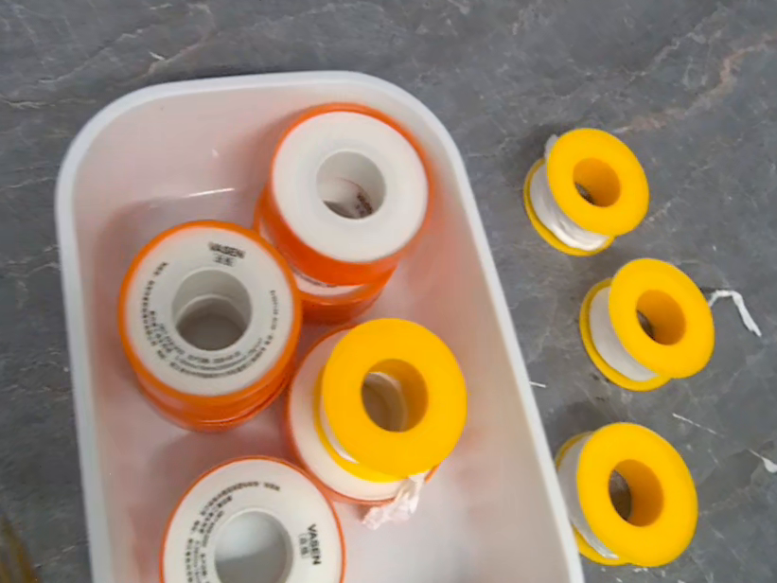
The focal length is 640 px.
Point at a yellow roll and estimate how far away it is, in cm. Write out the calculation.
Location: (390, 370)
Edge pixels: (317, 399), (467, 399)
Size in pixels = 467 − 317 = 150 px
True size ≈ 5.9 cm
Distance = focal length × true size ÷ size in pixels = 640 × 5.9 ÷ 150 = 25.2 cm
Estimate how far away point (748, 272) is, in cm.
36.1
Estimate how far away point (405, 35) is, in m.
0.367
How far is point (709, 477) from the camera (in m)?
0.319
